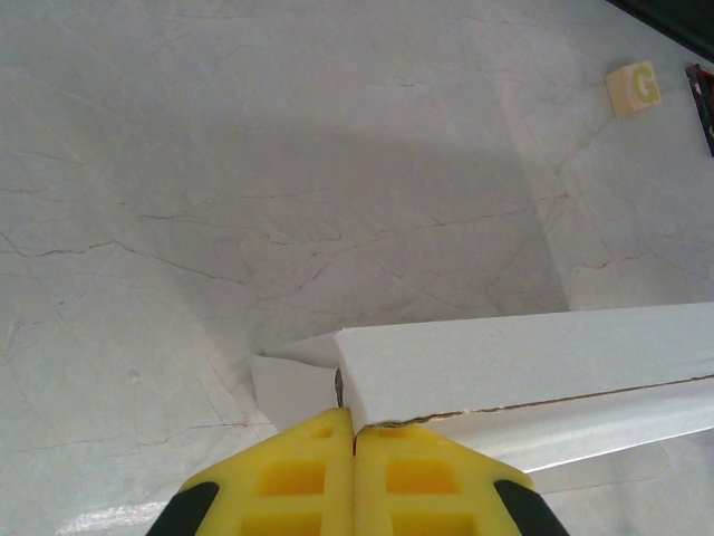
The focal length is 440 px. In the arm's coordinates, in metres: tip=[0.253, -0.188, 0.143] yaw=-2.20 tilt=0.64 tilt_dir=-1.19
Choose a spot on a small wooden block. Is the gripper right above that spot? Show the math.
Small wooden block: at (632, 88)
Spot straight below the gripper: (270, 373)
Gap right in the image ≈ 0.240 m
Gap up in the image ≈ 0.168 m
Image right, in the arm's axes = (cos(yaw), sin(yaw)) = (cos(-2.20), sin(-2.20)) = (-0.589, -0.808)
Image up, in the arm's axes = (-sin(yaw), cos(yaw)) = (0.808, -0.589)
Move = gap right × image right + gap up × image up = 0.240 × (-0.589, -0.808) + 0.168 × (0.808, -0.589) = (-0.006, -0.293) m
Target = tip + move = (0.253, -0.188) + (-0.006, -0.293) = (0.247, -0.481) m
Length of the move = √((-0.006)² + (-0.293)²) = 0.293 m
Lined up (within 0.02 m)? 0.293 ≥ 0.02, so no
